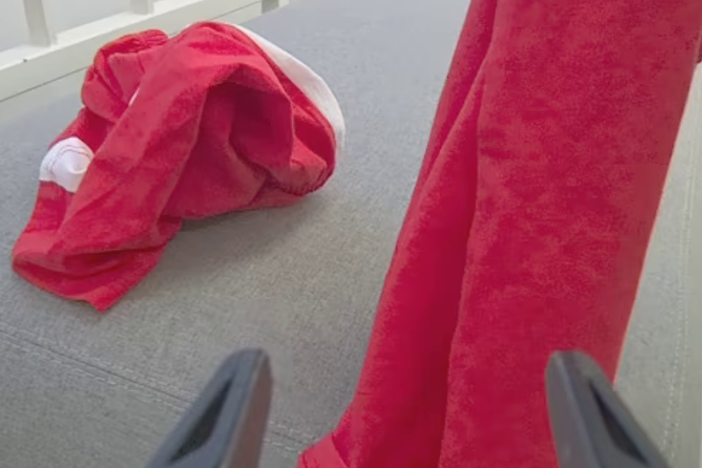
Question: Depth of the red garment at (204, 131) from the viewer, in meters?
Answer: Roughly 0.339 m

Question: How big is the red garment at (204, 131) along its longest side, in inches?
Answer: Roughly 6.9 in

